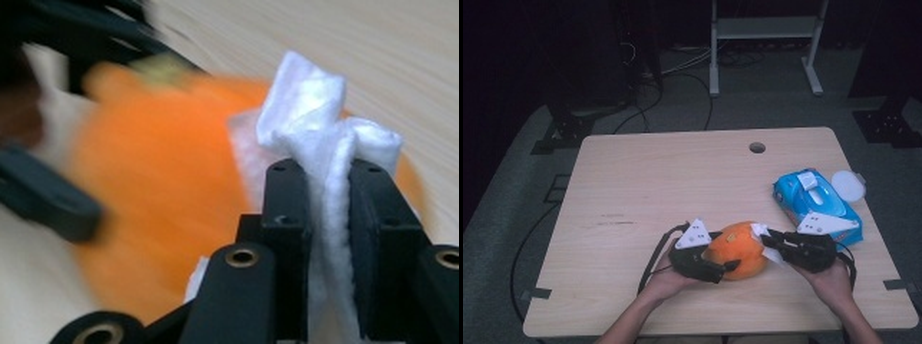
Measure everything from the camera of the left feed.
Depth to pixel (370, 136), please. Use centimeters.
10.8 cm.
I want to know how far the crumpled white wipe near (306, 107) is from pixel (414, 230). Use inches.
2.3 in.
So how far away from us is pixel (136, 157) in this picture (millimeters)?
135 mm.
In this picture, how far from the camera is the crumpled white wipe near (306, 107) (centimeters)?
11.9 cm.
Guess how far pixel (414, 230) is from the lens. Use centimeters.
6.8 cm.
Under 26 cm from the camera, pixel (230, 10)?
Nope.
